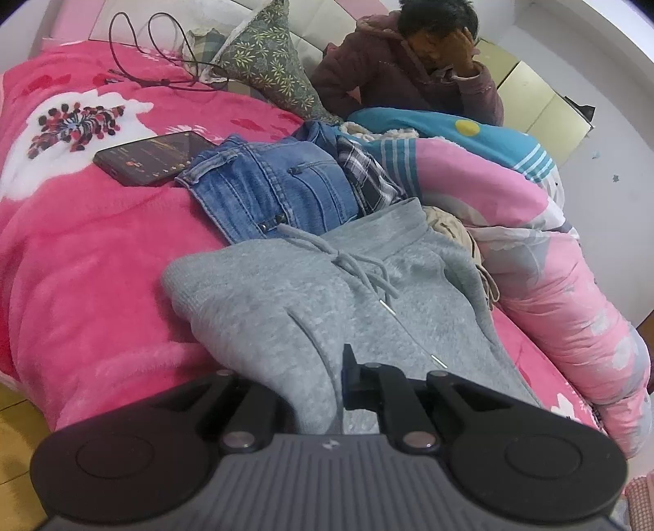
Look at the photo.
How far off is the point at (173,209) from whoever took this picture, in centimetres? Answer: 20.3 centimeters
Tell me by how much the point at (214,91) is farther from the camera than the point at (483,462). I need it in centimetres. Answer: 42.0 centimeters
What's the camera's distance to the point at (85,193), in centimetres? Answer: 16.1 centimeters
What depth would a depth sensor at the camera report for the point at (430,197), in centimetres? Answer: 60.2 centimeters
